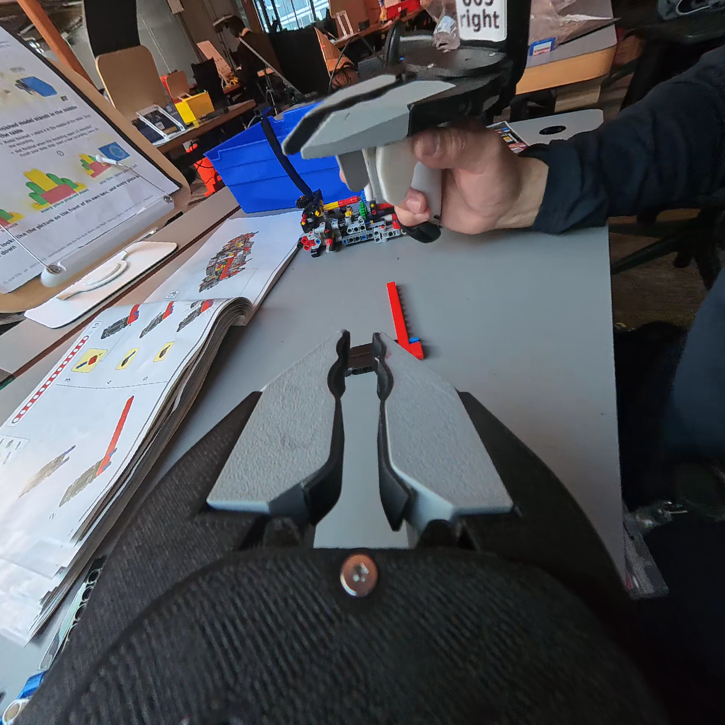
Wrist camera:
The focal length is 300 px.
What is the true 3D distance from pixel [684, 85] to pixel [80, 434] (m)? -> Around 0.56 m, point to point.
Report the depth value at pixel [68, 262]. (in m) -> Roughly 0.36 m from the viewpoint.
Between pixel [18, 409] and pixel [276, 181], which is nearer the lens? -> Going with pixel [18, 409].
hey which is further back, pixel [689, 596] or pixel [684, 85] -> I think pixel [684, 85].
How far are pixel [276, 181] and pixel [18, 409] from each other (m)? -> Looks like 0.44 m.
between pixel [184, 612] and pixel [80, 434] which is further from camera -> Pixel [80, 434], I'd say.
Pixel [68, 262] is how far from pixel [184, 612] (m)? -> About 0.48 m, straight-line.
